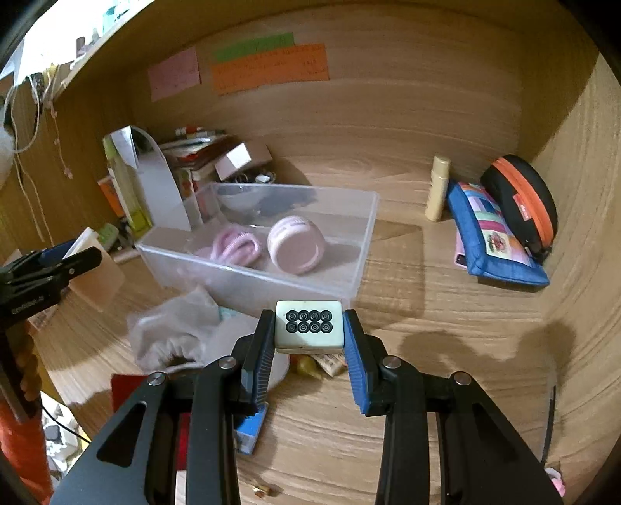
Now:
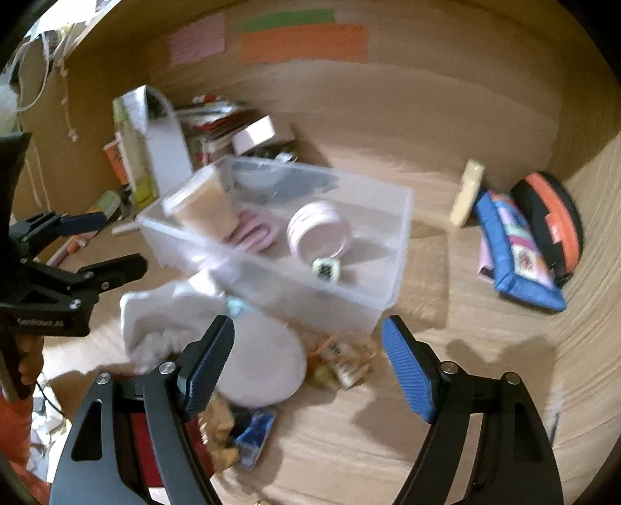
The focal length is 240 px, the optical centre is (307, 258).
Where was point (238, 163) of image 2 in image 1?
[222, 188]
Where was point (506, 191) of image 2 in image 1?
[477, 180]
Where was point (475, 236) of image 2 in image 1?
[450, 227]
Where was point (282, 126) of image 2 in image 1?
[259, 149]
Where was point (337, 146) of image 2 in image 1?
[310, 161]
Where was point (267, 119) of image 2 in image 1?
[244, 144]
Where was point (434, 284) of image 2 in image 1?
[410, 277]
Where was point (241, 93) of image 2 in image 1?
[219, 121]
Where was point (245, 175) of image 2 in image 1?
[230, 197]
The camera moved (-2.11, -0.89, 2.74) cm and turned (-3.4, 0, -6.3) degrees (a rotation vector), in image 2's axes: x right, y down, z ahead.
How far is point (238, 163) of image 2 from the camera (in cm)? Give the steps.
Same point in image 1: (222, 188)
Lens distortion: too large to triangulate
Depth by eye ≈ 30.6 cm
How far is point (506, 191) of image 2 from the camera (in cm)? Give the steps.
Same point in image 1: (477, 180)
Lens distortion: too large to triangulate
Depth by eye ≈ 27.1 cm
